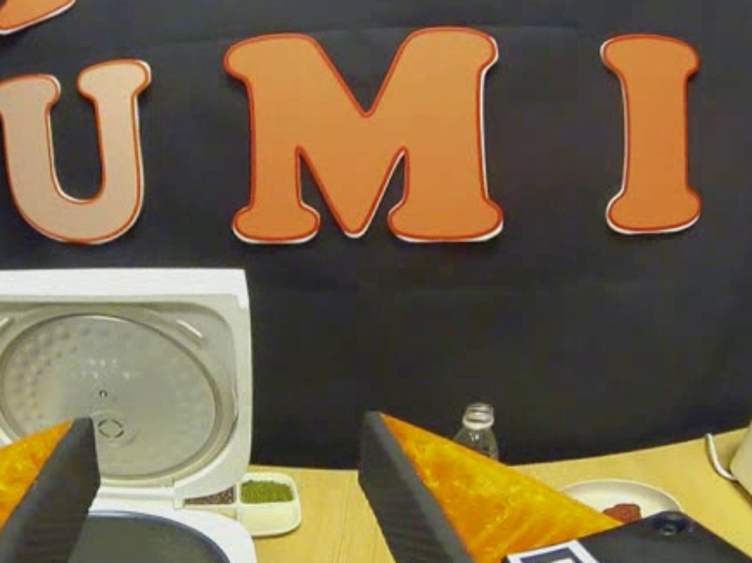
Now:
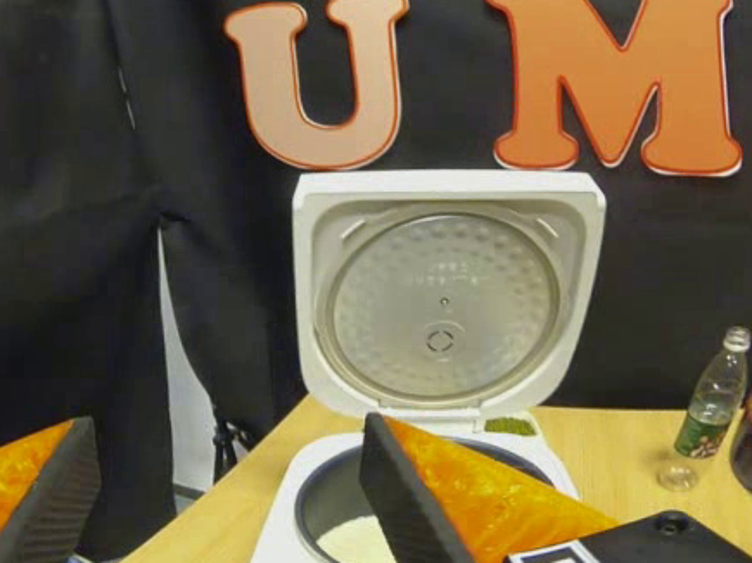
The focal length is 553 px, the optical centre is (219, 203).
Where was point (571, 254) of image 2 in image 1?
[222, 351]
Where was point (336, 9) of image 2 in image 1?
[85, 82]
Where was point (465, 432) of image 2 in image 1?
[165, 509]
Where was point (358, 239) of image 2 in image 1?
[7, 337]
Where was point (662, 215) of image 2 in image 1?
[418, 282]
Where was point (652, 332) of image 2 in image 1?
[422, 397]
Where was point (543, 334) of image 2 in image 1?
[216, 421]
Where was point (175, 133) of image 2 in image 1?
out of view
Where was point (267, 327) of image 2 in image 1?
hidden
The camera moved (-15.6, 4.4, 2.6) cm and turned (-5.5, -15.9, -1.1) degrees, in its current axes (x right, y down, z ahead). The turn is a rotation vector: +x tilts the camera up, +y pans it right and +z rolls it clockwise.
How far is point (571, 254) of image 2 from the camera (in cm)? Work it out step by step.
In image 1: (222, 351)
Lens distortion: too large to triangulate
Depth by eye ≈ 35.3 cm
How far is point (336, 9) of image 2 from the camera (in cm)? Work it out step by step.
In image 1: (85, 82)
Lens distortion: too large to triangulate
Depth by eye ≈ 80.9 cm
